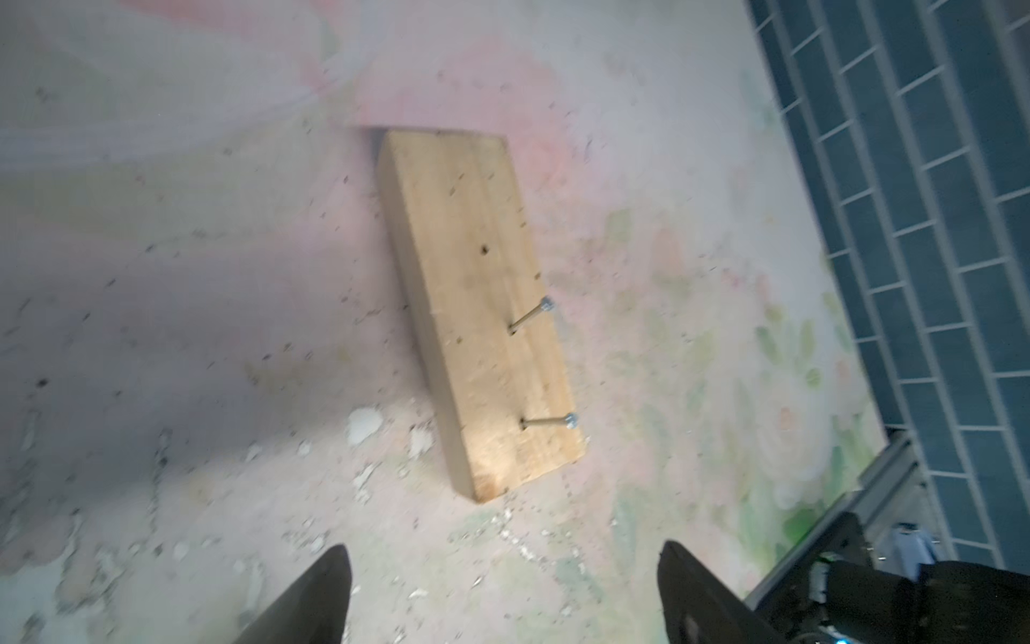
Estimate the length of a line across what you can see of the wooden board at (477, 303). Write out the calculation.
True span ≈ 20.0 cm
Edge pixels: (434, 132), (523, 482)
Span in the image = √((523 − 434)² + (482 − 132)²) = 361 px
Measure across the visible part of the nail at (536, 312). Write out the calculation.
True span ≈ 3.1 cm
Edge pixels: (511, 334), (551, 300)
Span in the image = √((551 − 511)² + (334 − 300)²) = 52 px
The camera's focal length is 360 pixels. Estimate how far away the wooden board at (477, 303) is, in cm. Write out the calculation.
Depth = focal length × true span / span in the image = 360 × 20.0 / 361 = 19.9 cm
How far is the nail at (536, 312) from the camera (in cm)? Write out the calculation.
Depth = focal length × true span / span in the image = 360 × 3.1 / 52 = 21.5 cm
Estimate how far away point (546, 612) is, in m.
0.241
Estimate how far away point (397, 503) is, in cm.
21.2
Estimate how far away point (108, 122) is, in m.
0.180
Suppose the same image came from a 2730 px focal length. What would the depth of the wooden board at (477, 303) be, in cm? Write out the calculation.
Depth = focal length × true span / span in the image = 2730 × 20.0 / 361 = 151.2 cm
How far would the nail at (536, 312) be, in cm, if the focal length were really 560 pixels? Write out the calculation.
Depth = focal length × true span / span in the image = 560 × 3.1 / 52 = 33.4 cm
